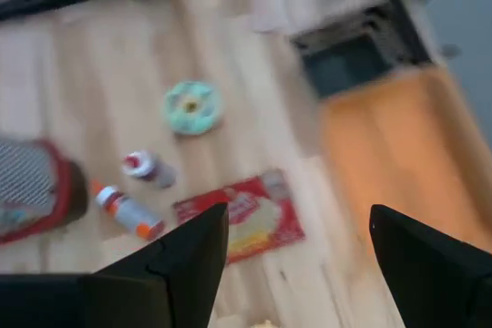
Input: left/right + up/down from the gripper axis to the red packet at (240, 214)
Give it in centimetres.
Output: Left by 5.5 centimetres, then down by 15.3 centimetres
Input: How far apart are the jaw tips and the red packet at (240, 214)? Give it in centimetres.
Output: About 31.2 centimetres
